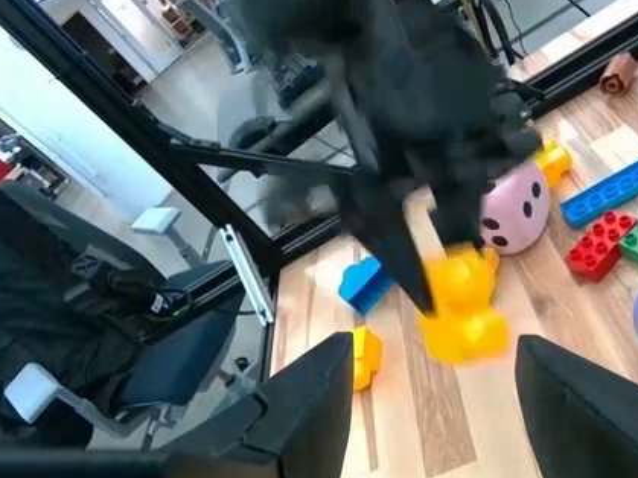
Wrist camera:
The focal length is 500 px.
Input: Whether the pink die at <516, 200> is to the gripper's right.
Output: yes
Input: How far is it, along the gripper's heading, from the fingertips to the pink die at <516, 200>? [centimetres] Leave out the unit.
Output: 36.4
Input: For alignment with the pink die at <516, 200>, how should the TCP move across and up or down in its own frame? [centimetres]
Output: 10.6 to the right, 4.7 down
